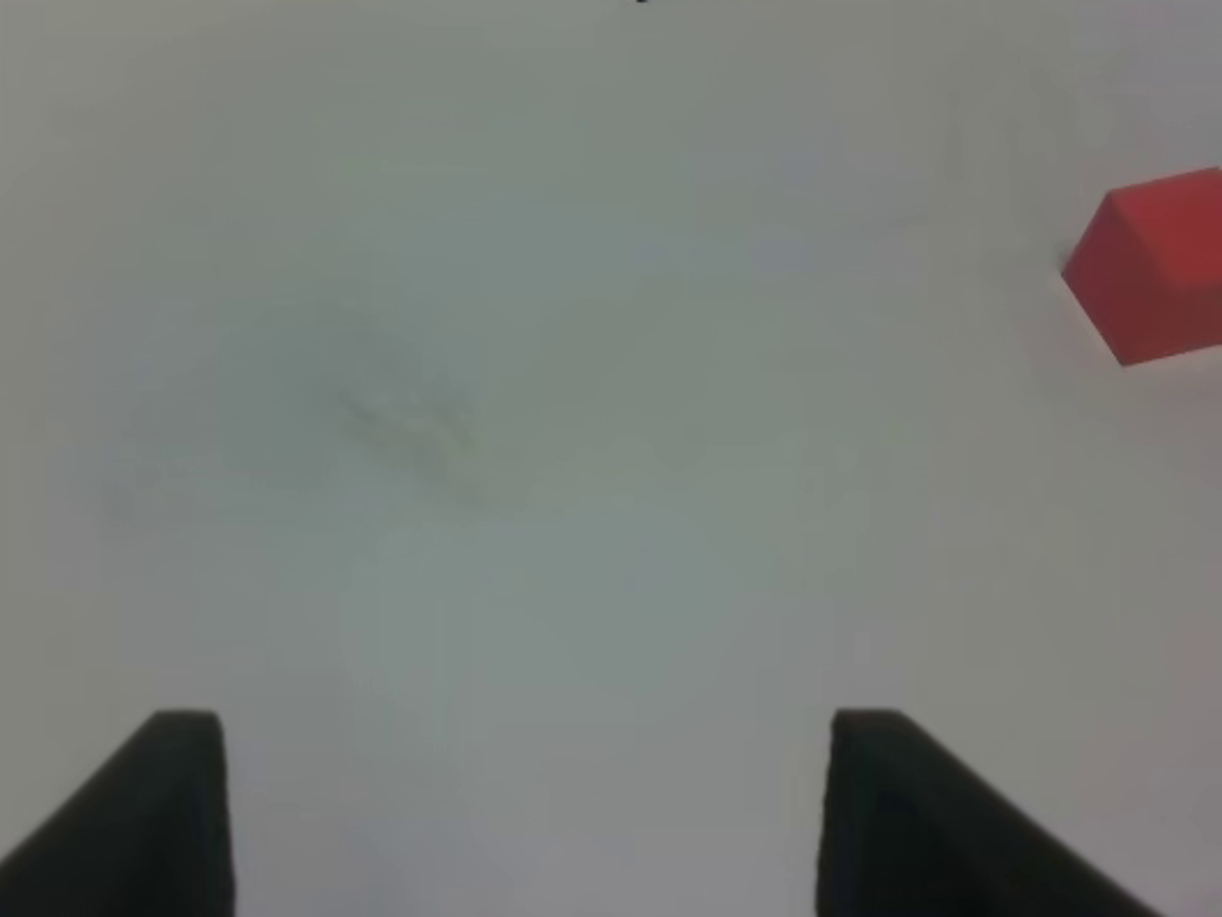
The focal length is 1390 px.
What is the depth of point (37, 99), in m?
0.494
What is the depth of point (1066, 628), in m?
0.387
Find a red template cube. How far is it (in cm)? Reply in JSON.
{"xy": [1142, 272], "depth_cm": 41.9}
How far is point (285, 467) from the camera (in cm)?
40.9
